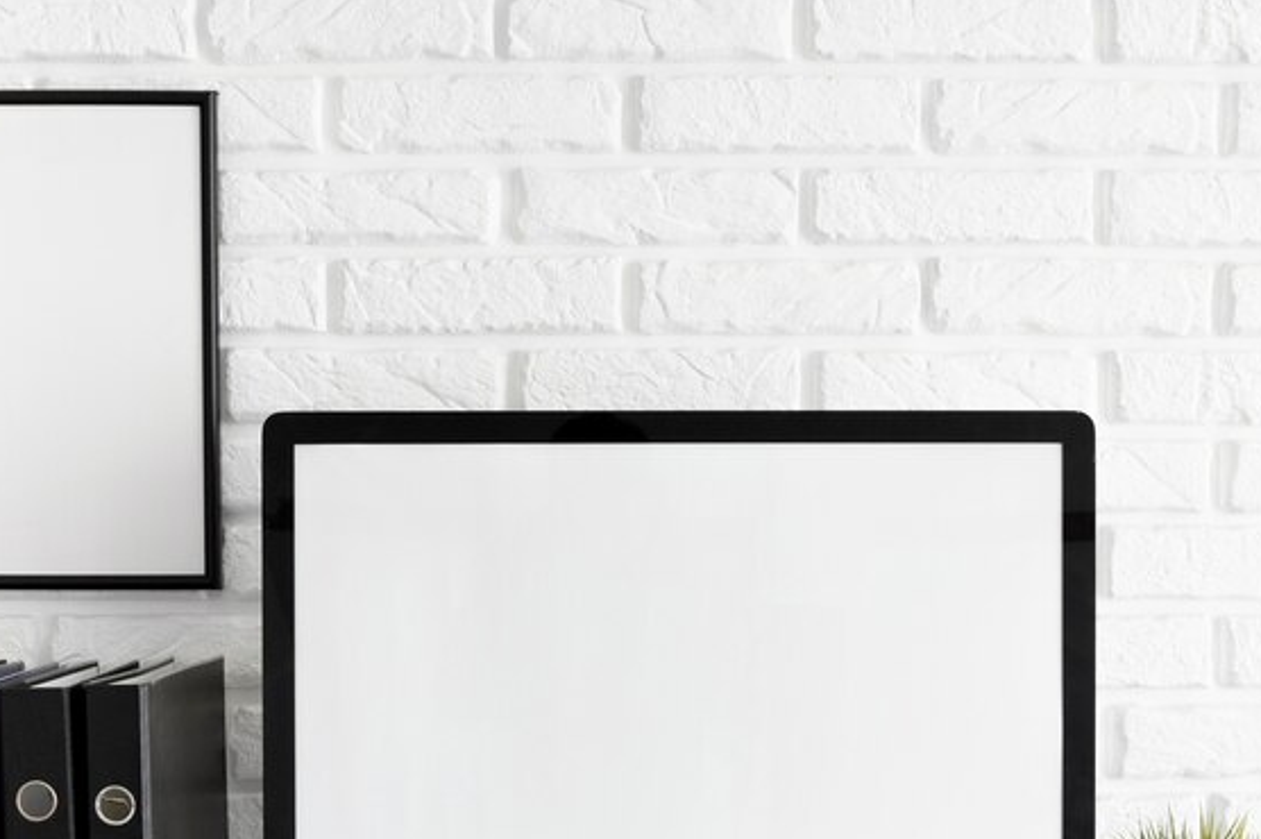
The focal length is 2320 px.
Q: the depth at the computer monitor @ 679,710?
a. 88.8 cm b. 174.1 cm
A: b.
